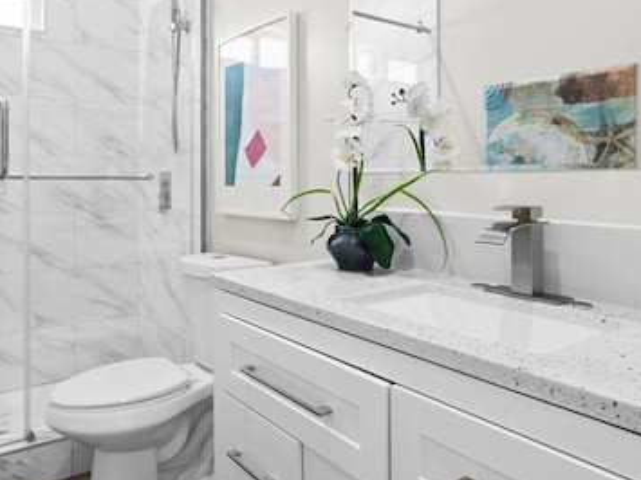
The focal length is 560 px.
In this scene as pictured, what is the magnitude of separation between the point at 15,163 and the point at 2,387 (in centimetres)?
95

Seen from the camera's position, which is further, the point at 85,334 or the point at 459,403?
the point at 85,334

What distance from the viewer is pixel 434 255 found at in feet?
4.78

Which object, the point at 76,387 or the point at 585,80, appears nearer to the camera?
the point at 585,80

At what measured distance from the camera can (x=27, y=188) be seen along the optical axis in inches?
88.6

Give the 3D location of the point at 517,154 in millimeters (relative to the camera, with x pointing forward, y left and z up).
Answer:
(1281, -432, 194)

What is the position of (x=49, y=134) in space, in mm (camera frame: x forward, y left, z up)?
(2545, 1289, 502)

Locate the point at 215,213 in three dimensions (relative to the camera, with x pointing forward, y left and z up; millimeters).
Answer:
(2335, 444, 114)

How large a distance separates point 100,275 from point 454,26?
80.8 inches

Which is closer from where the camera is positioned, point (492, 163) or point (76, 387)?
point (492, 163)

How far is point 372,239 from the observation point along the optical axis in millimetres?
1464

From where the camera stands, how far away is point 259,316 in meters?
1.21

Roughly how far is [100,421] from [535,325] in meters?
1.31

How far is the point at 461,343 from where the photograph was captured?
0.82 meters

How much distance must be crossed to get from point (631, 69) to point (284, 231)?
3.83ft

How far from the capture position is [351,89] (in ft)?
4.80

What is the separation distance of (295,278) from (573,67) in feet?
2.44

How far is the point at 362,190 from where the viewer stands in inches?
65.5

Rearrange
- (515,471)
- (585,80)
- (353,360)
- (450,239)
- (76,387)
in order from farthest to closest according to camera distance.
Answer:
(76,387) > (450,239) > (585,80) > (353,360) > (515,471)

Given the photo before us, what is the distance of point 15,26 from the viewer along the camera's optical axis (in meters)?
2.23

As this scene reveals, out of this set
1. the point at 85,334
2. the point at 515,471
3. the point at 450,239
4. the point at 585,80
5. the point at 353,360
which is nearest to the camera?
the point at 515,471

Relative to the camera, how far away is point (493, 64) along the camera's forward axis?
4.29 feet

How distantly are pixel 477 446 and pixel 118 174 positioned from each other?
2.34 m
